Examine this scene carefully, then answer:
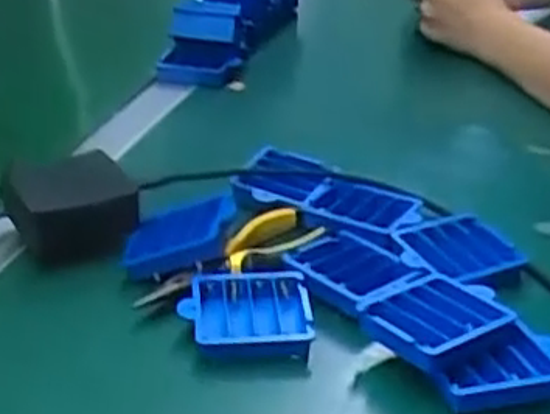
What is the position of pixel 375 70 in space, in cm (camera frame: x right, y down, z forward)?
(10.4, -14.2, 100.8)

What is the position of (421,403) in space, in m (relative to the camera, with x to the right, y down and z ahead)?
(0.084, 0.113, 0.546)

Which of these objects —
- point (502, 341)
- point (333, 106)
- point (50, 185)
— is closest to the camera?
point (502, 341)

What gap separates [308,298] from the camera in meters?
0.601

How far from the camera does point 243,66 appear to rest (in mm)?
972

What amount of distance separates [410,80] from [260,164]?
286 millimetres

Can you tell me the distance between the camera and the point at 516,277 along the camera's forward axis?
2.062 ft

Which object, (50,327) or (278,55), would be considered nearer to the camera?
(50,327)

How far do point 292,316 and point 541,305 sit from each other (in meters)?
0.163

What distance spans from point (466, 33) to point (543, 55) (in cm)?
9.6

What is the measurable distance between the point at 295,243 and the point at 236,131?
394 mm

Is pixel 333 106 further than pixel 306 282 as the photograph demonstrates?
Yes

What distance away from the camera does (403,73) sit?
991 mm

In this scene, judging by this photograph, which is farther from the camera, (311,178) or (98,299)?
(311,178)

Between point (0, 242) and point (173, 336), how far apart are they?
191 mm

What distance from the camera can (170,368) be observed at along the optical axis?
21.80 inches

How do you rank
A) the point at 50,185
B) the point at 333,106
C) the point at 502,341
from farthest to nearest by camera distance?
the point at 333,106, the point at 50,185, the point at 502,341

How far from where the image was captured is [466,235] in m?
0.651

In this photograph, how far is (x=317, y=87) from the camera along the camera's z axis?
38.91 inches

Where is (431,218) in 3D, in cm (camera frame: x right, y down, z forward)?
(11.0, 0.8, 68.0)

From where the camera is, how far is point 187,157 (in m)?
1.068

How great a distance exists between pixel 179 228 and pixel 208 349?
0.141 metres

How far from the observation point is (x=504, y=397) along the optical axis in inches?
20.21
